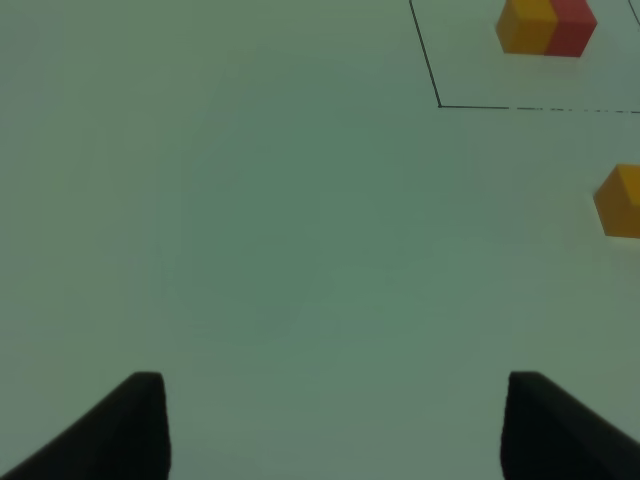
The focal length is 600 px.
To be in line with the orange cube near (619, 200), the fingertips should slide 21.8 centimeters to the right.
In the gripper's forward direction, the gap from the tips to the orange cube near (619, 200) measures 32.9 centimeters.
